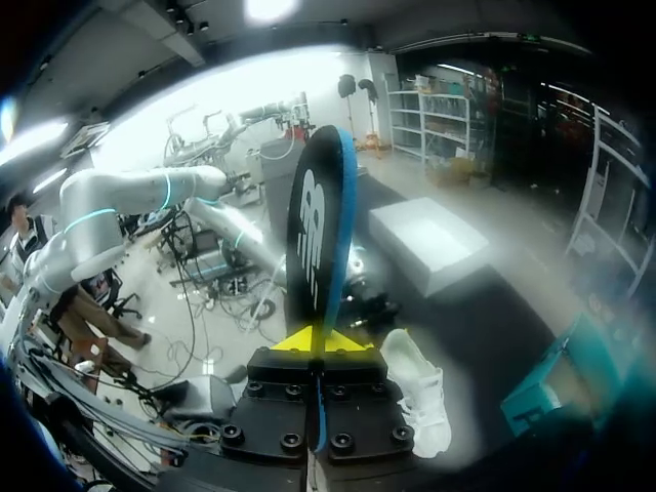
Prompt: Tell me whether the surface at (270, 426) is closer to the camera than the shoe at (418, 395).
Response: yes

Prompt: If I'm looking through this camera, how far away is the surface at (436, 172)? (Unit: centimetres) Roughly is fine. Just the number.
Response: 274

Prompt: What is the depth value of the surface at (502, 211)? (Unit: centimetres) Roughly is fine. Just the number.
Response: 211

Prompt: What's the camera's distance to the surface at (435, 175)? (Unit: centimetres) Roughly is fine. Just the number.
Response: 280

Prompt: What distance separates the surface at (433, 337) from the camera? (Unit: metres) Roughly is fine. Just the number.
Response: 0.46

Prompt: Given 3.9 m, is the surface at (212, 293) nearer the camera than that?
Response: yes

